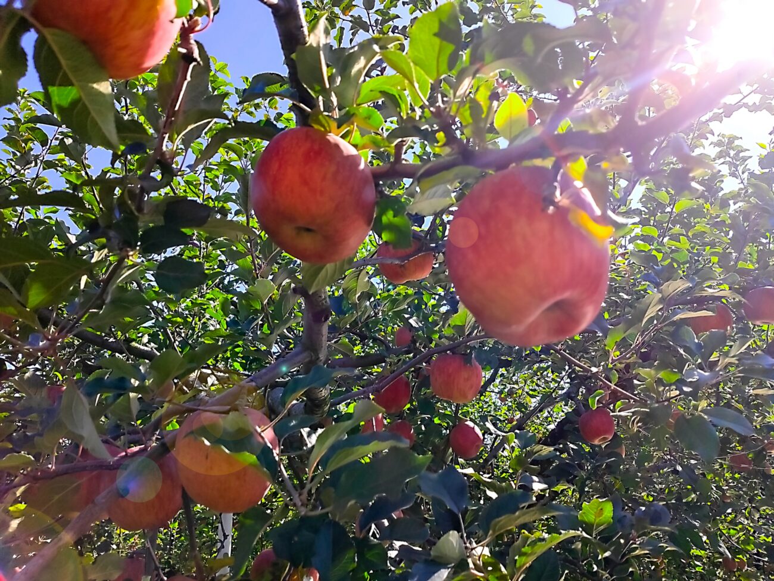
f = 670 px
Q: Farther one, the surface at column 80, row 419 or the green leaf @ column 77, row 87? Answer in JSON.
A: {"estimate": "surface at column 80, row 419"}
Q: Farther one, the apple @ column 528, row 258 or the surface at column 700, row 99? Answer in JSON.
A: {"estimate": "apple @ column 528, row 258"}
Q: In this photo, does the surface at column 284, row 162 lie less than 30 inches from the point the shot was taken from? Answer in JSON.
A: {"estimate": true}
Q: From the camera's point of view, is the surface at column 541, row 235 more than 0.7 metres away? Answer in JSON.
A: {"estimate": false}
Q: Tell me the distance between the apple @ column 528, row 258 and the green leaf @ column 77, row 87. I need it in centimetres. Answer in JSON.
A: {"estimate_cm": 21.4}
